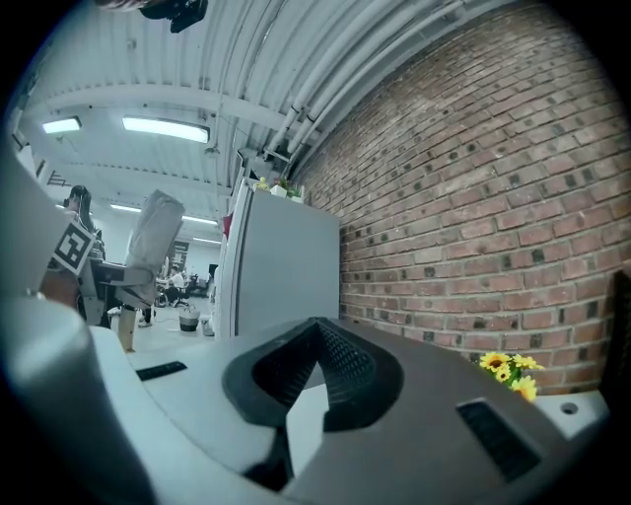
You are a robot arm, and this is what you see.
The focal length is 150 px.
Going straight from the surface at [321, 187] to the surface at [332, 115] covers 78 cm.
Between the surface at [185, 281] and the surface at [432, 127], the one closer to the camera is the surface at [432, 127].
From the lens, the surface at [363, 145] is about 87 cm away.
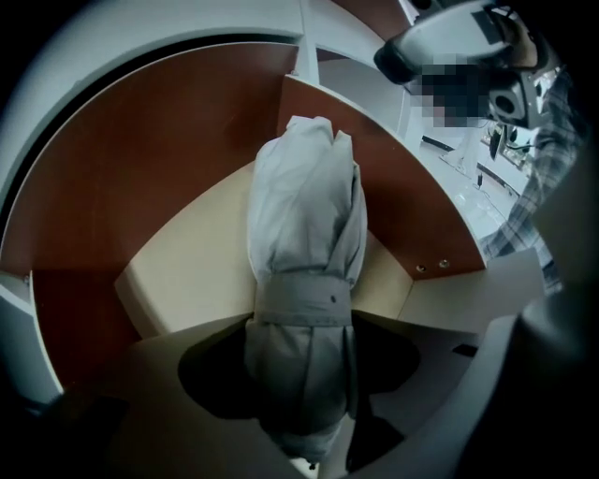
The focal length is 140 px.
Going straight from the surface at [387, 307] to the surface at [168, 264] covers 26 cm.
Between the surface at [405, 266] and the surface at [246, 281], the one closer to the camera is the surface at [246, 281].
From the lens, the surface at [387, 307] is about 15 cm away.
